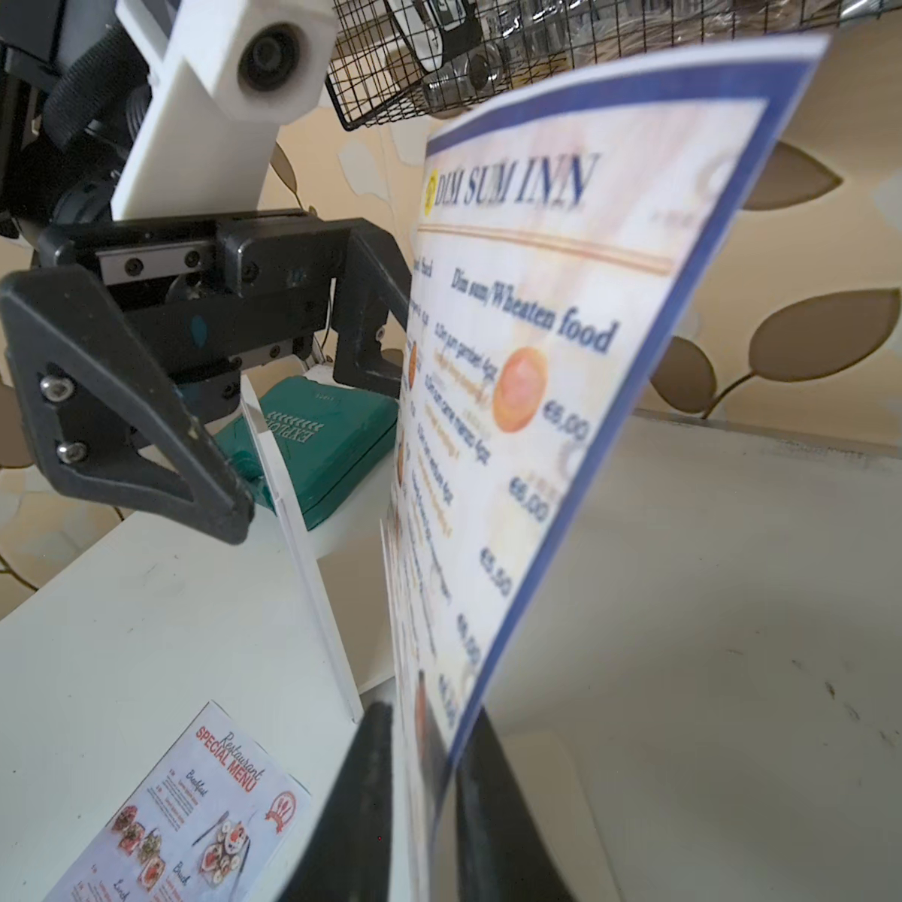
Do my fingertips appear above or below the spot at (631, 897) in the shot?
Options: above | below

above

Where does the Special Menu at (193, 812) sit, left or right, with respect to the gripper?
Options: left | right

left

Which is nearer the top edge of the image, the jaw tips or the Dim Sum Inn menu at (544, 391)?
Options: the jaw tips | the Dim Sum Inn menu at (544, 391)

the Dim Sum Inn menu at (544, 391)

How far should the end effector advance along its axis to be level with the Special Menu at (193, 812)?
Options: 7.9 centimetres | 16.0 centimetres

16.0 centimetres

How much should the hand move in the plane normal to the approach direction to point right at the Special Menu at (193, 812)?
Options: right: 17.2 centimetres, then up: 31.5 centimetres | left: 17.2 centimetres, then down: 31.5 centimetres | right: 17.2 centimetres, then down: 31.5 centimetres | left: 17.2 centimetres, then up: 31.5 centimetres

left: 17.2 centimetres, then down: 31.5 centimetres

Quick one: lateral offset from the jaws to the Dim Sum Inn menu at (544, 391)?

Right: 1.5 centimetres

